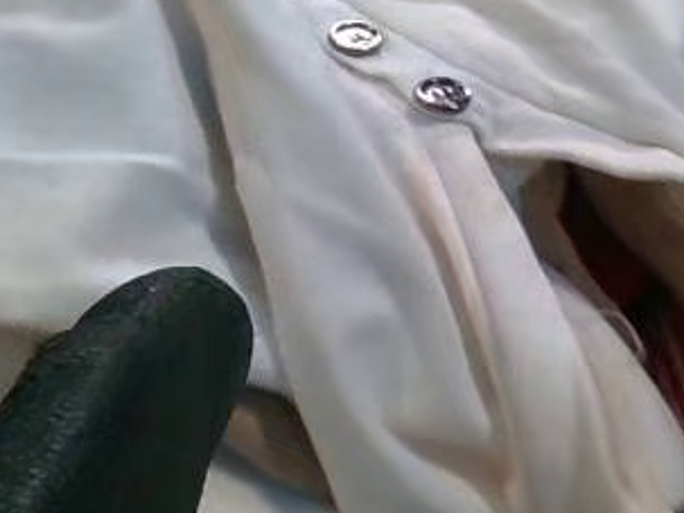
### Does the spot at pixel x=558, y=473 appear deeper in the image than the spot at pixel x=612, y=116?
no

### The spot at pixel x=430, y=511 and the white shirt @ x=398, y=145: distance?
roughly 6.3 cm

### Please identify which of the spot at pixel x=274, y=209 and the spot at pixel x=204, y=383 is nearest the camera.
the spot at pixel x=204, y=383

